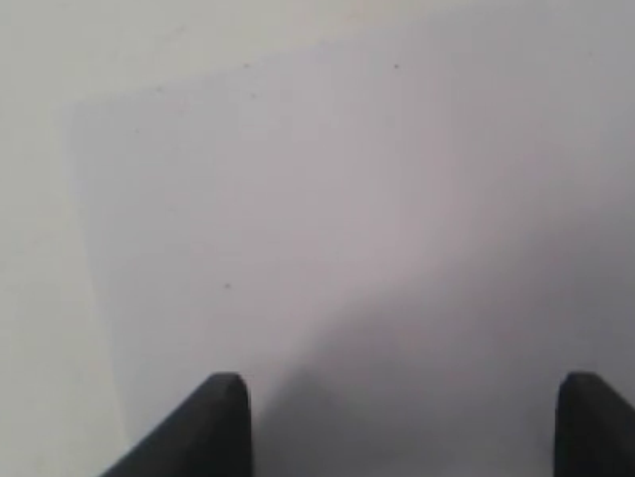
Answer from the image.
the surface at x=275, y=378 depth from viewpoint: 13.1 centimeters
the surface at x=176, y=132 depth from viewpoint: 14.2 centimeters
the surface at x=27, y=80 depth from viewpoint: 14.6 centimeters
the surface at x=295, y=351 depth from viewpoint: 13.2 centimeters
